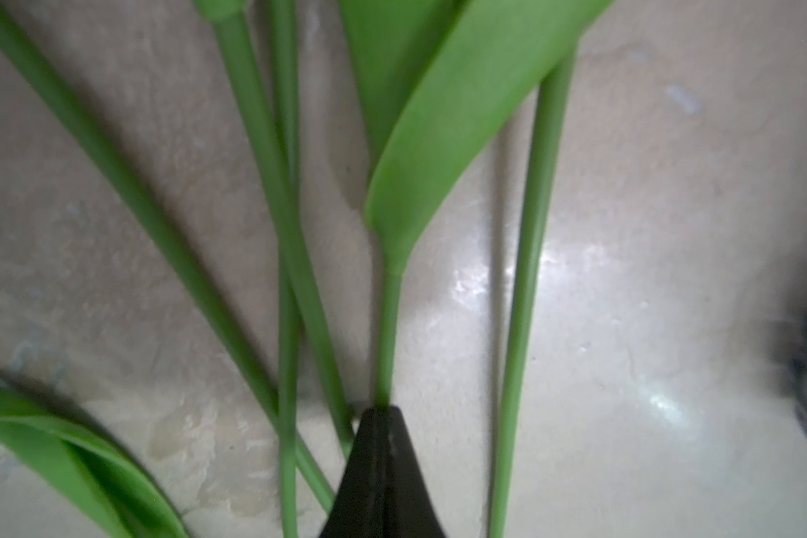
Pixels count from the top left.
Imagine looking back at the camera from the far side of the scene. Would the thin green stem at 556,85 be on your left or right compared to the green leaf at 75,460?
left
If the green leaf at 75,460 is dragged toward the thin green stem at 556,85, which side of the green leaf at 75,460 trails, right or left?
left
